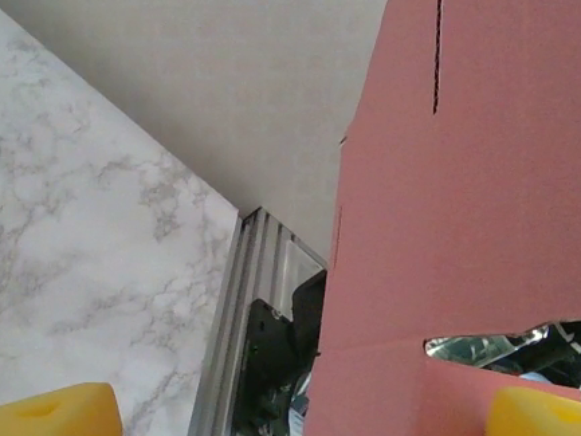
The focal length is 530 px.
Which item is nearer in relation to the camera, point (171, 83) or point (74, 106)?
point (74, 106)

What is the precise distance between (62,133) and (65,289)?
0.216 metres

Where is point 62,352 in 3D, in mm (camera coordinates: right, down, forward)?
(-195, 115, 444)

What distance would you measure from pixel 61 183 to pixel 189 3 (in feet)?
1.008

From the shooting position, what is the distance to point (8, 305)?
0.435 m

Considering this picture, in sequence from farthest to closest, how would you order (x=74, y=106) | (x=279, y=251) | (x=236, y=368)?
(x=279, y=251) → (x=74, y=106) → (x=236, y=368)

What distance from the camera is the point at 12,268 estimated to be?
0.458m

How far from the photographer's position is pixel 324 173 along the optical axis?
847 millimetres

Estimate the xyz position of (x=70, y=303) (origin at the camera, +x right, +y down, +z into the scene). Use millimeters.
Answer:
(-202, 79, 481)

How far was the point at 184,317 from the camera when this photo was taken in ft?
1.912

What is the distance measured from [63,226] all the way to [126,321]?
11.6 centimetres

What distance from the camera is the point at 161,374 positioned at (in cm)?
50.9

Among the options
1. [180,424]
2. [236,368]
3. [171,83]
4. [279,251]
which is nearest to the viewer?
[180,424]

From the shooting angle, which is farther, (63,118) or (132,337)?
(63,118)

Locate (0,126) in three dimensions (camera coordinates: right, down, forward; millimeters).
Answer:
(-299, -93, 549)

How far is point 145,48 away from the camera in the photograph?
2.449 feet

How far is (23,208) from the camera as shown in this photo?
1.662ft

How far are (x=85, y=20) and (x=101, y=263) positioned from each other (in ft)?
1.230

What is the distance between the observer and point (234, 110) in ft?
2.599

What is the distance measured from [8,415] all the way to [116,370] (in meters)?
0.429

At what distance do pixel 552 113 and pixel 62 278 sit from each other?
485mm

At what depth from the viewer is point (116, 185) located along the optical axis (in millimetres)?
632

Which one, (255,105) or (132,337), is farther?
(255,105)
